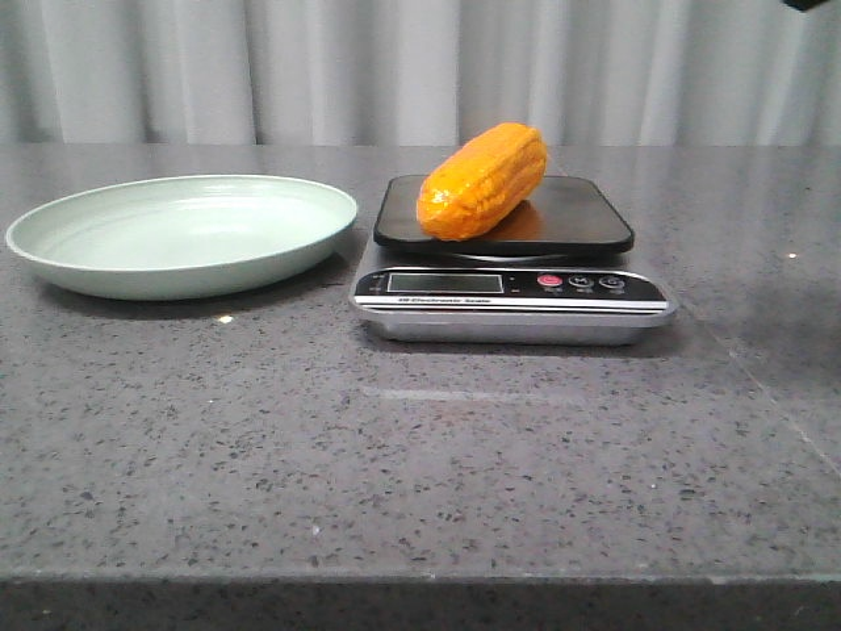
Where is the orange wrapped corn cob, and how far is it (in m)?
(481, 179), 0.310 m
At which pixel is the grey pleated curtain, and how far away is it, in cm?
(75, 74), 73.4 cm
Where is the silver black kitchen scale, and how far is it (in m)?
(505, 250), 0.323 m
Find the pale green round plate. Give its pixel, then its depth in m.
(108, 241), 0.425 m
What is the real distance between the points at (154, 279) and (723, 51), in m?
0.76
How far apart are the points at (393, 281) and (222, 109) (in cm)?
53.0
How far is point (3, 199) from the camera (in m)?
0.80
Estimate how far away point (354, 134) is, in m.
0.79
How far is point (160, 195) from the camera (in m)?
0.47
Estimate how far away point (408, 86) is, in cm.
75.8
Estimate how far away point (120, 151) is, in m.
0.78
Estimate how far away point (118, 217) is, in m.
0.45
